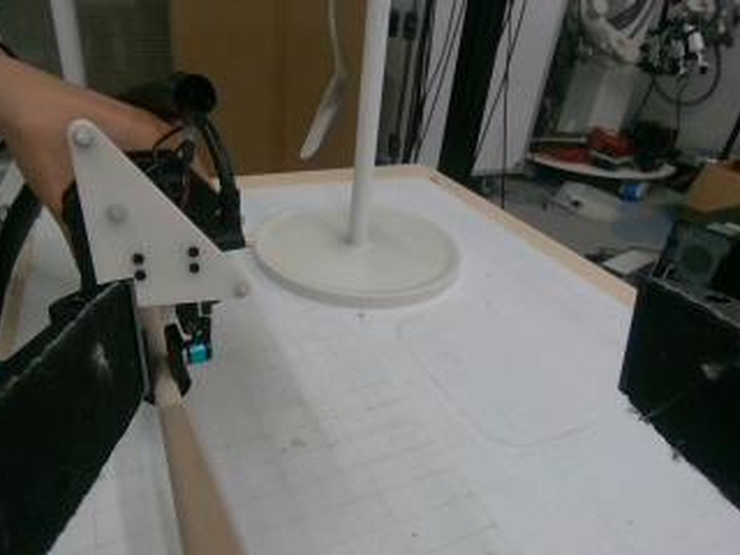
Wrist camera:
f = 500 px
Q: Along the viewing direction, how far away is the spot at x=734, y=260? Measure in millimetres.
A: The camera is 1479 millimetres from the spot at x=734, y=260.
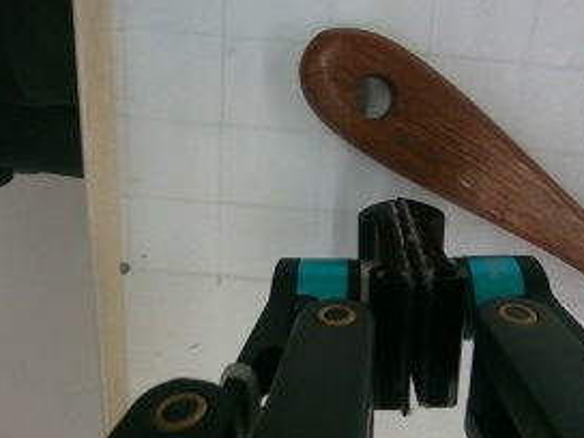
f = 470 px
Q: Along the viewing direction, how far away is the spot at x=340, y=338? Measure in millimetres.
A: The camera is 61 millimetres from the spot at x=340, y=338.
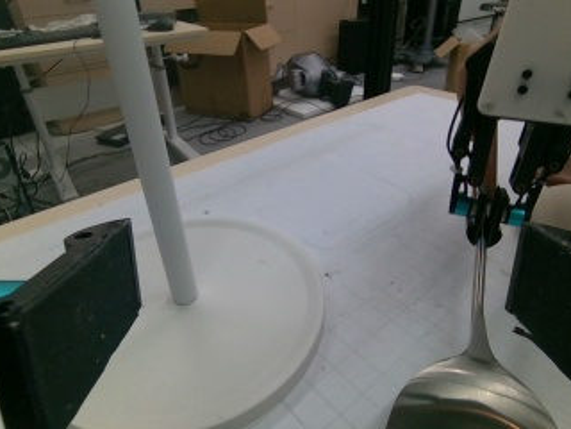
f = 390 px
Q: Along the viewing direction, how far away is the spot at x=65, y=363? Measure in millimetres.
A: The camera is 62 millimetres from the spot at x=65, y=363.
